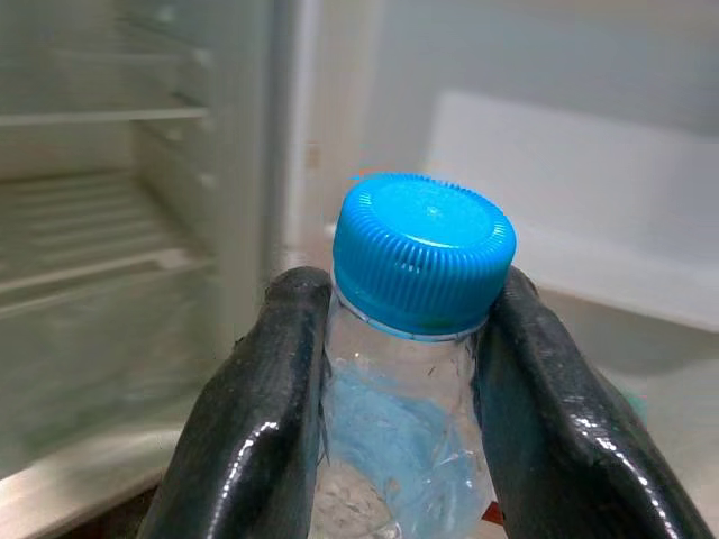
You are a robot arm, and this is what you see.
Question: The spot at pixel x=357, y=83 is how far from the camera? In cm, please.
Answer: 30.7 centimetres.

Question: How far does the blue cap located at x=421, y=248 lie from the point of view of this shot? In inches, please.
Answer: 2.7 inches.

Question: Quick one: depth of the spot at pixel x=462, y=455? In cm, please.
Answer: 9.7 centimetres.

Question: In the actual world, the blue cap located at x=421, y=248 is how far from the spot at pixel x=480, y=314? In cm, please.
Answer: 1.7 centimetres.

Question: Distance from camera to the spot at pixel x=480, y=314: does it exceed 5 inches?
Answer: No.

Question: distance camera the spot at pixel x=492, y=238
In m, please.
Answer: 0.075 metres.

